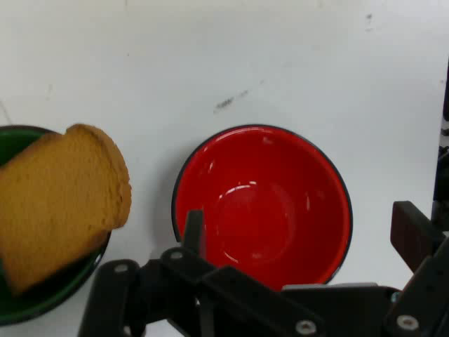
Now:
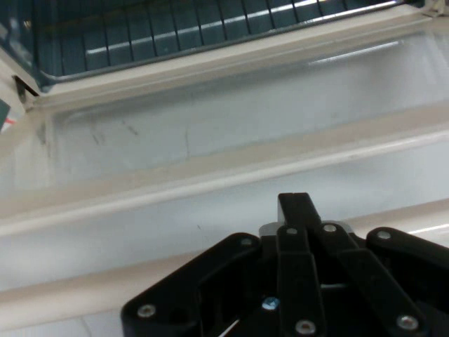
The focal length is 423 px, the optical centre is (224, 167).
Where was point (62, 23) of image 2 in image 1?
out of view
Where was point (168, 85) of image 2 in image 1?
out of view
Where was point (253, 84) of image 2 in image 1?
out of view
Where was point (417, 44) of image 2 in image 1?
out of view
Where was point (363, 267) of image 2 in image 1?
on the gripper
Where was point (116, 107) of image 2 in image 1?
out of view
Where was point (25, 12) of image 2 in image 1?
out of view
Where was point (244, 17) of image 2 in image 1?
out of view
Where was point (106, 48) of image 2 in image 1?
out of view
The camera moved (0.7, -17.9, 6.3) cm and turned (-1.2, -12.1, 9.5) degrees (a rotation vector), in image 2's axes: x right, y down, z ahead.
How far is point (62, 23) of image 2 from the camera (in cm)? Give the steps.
Match in image 1: out of view, so can't triangulate
Depth by eye ≈ 46.9 cm
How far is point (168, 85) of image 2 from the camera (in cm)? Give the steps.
Match in image 1: out of view, so can't triangulate
Depth by eye ≈ 45.9 cm
